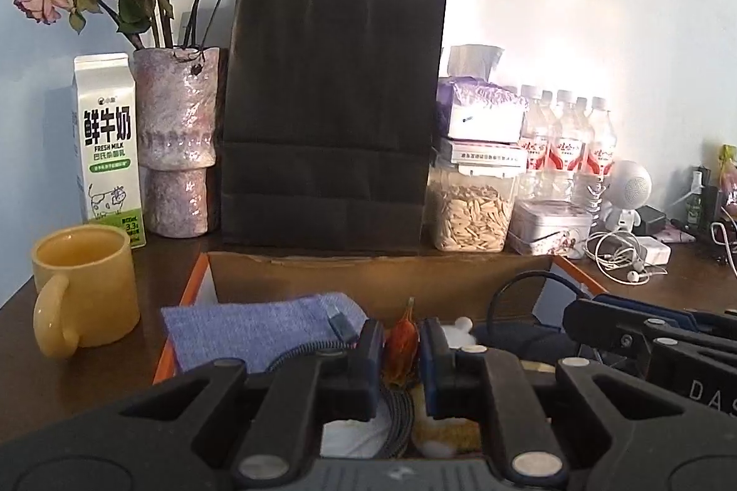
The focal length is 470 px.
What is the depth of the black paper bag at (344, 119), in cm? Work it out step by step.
Actual span ≈ 24.9 cm
Edges: (225, 107), (432, 128)
Span in the image = √((432 - 225)² + (128 - 107)²) = 208 px
Depth = focal length · actual span / span in the image = 470 · 24.9 / 208 = 56.3 cm
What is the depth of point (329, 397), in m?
0.092
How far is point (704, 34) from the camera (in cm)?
69.4
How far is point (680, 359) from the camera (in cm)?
11.2
